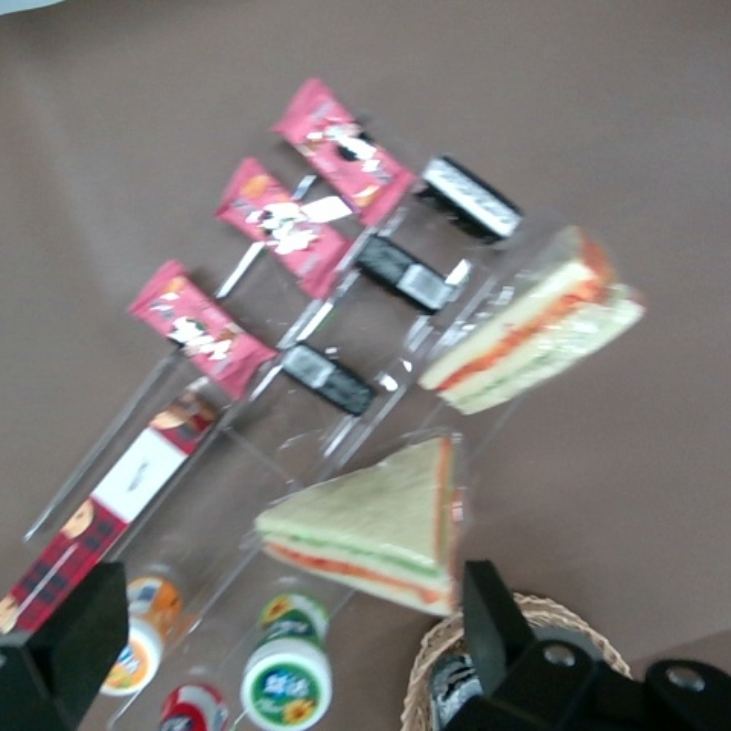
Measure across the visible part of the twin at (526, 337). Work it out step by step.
Physical size ≈ 14.3 cm
Opposite edges: (449, 404), (611, 264)
Apparent size = sqrt((611 - 449)^2 + (404 - 264)^2) = 214 px
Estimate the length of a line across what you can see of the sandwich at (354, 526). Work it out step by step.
Physical size ≈ 14.4 cm
Opposite edges: (255, 526), (459, 526)
Apparent size = 459 - 255 = 204 px
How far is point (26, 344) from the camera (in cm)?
57.1
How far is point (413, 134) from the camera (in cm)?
55.3
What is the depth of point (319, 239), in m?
0.498
